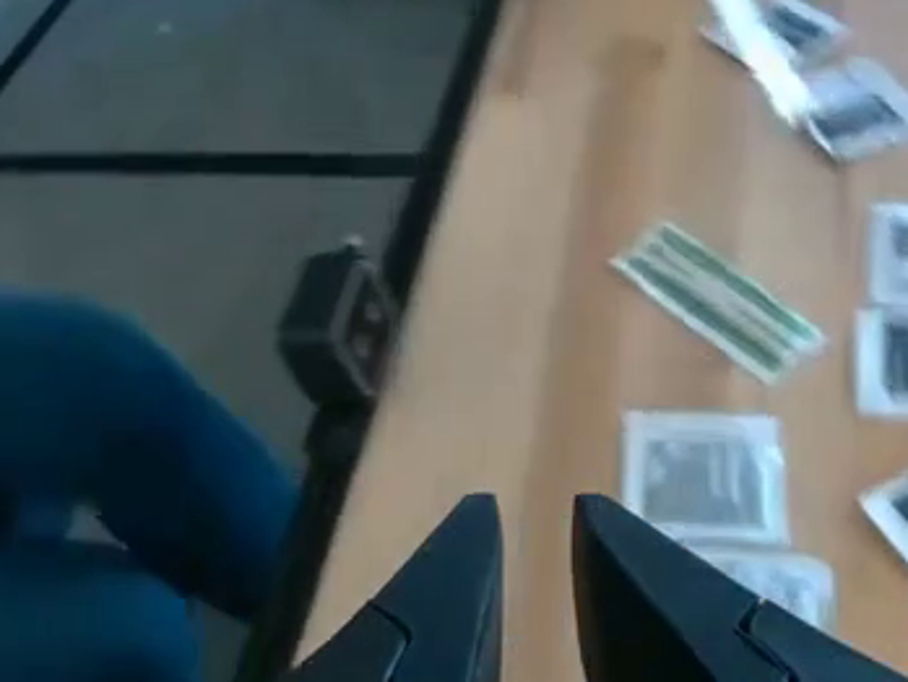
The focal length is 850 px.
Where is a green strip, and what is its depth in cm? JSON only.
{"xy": [675, 292], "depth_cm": 35.9}
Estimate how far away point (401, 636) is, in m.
0.069
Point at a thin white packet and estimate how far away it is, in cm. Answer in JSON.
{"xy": [703, 467], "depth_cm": 30.9}
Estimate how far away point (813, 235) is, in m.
0.363
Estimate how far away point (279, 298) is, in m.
1.531
